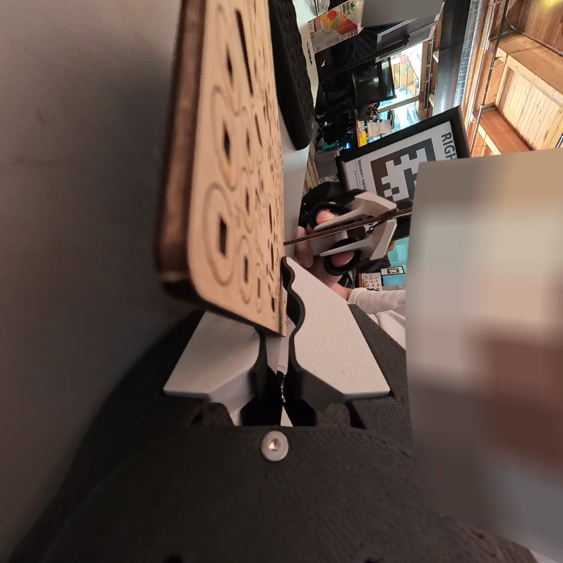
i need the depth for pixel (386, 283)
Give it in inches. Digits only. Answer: 124.8
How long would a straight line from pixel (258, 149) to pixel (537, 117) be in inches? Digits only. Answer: 254.1
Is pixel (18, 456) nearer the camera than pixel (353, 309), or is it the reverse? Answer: pixel (18, 456)
